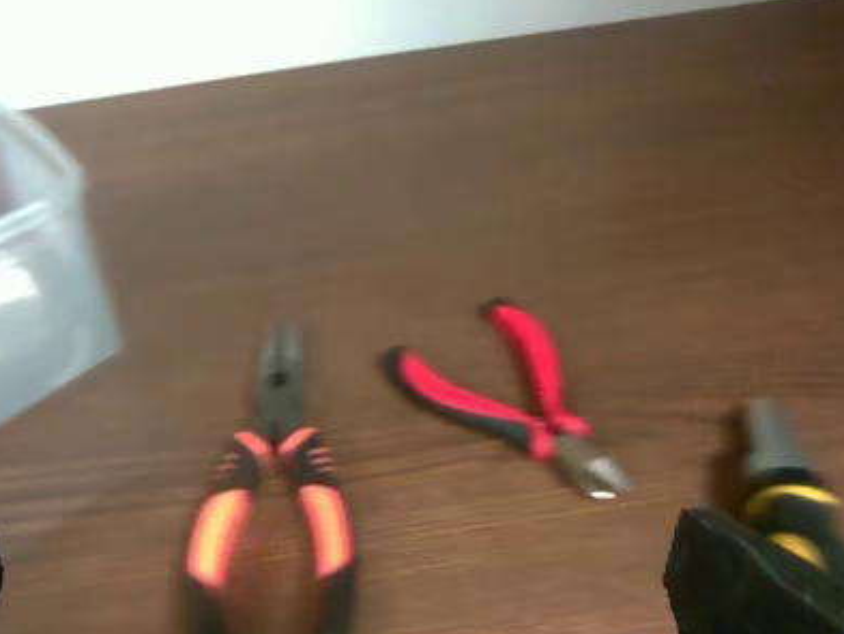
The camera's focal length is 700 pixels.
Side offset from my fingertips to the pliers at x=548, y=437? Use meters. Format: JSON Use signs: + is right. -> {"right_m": 0.085}
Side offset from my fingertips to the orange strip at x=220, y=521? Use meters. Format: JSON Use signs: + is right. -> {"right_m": -0.041}
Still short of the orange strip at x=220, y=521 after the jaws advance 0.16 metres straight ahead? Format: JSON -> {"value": false}
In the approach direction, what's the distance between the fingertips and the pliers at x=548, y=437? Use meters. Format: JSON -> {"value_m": 0.155}
